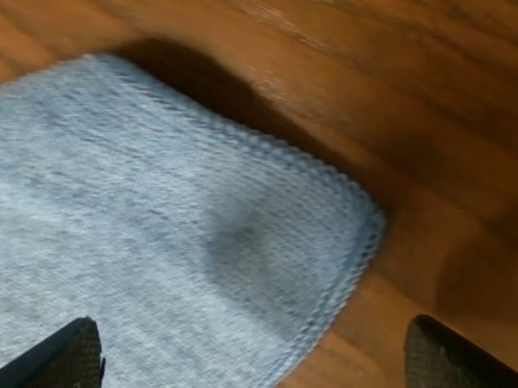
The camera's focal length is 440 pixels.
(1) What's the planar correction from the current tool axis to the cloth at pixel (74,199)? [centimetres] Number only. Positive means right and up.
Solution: [-4.9, 1.9]
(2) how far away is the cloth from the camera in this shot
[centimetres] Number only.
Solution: 12.1
